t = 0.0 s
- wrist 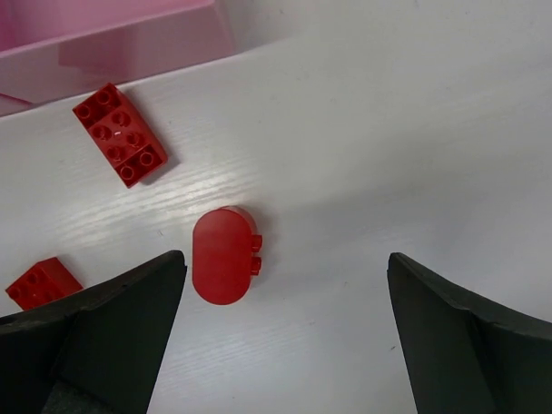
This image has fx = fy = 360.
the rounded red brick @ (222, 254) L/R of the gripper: left
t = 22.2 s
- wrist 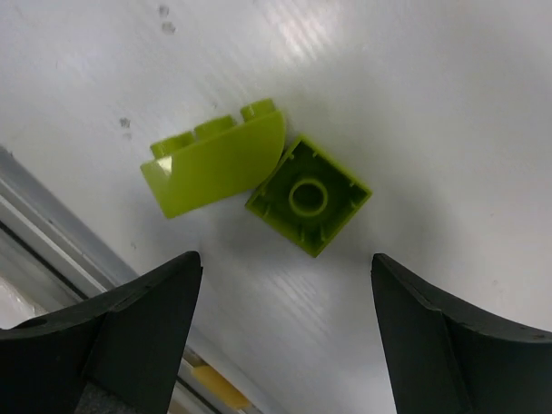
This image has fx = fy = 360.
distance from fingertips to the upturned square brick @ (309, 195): 0.04 m
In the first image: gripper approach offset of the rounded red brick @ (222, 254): 0.04 m
